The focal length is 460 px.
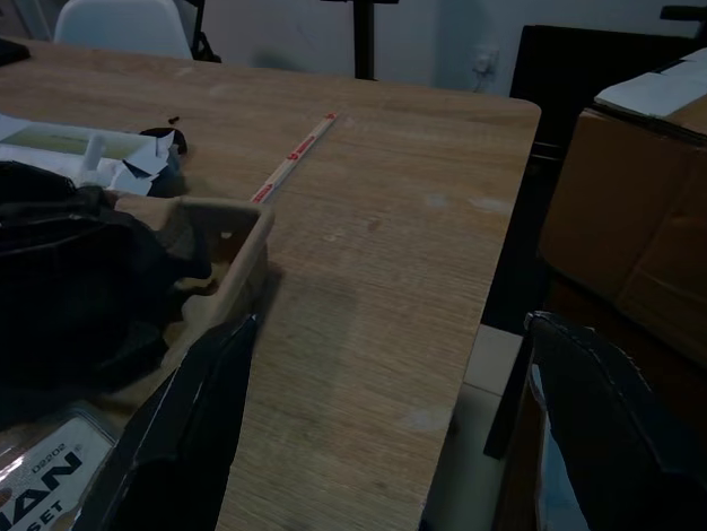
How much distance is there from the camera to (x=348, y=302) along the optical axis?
0.940 ft

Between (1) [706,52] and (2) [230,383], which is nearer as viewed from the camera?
(2) [230,383]

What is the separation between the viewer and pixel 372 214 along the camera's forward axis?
0.36 m

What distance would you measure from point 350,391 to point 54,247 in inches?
5.93

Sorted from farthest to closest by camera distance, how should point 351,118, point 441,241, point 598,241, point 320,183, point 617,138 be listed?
point 351,118
point 320,183
point 441,241
point 598,241
point 617,138

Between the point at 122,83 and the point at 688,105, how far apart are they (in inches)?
24.43

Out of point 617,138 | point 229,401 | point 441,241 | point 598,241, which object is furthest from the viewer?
point 441,241

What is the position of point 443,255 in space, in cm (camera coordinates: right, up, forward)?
(6.1, 0.6, 31.7)

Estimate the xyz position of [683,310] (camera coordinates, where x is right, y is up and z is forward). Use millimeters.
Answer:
(181, -24, 251)

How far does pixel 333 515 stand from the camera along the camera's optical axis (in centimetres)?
19.3

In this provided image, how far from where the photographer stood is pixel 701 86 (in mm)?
255

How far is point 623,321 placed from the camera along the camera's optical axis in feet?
0.94

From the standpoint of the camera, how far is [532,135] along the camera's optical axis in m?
0.45

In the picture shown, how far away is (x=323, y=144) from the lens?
447mm

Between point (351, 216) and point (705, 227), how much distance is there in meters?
0.22

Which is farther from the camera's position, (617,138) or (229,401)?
(617,138)

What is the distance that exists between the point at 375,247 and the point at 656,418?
0.851 feet

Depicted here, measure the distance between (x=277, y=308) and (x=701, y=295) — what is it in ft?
0.77

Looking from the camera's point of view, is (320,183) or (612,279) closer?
(612,279)

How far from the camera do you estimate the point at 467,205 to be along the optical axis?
36.2 cm

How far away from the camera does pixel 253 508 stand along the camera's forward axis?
19.6 centimetres

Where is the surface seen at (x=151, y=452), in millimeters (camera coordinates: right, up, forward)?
(-28, -26, 64)

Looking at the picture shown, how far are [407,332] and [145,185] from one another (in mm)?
215
